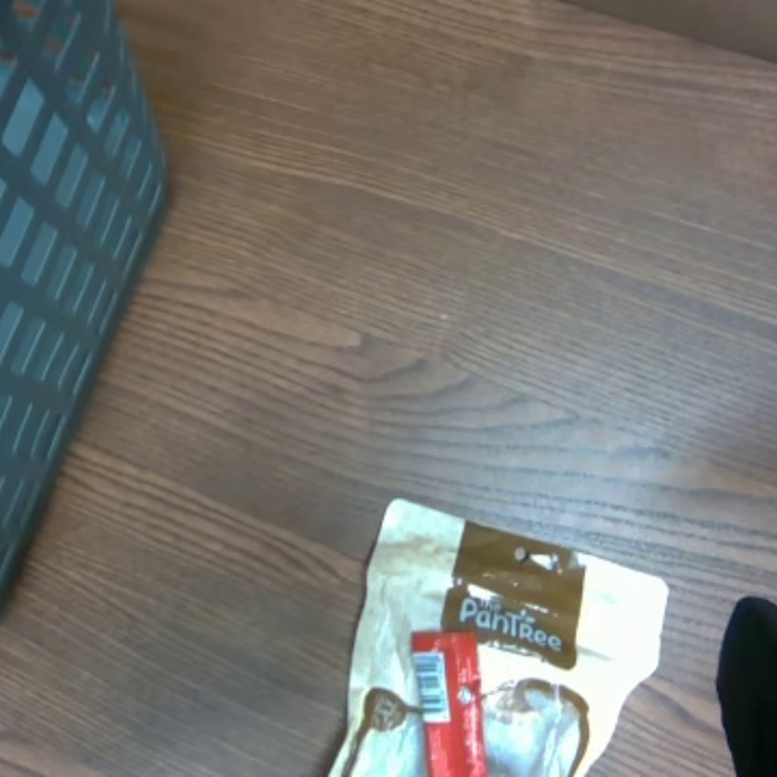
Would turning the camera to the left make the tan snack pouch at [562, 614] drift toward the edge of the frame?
yes
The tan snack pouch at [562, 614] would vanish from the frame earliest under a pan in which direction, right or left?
left
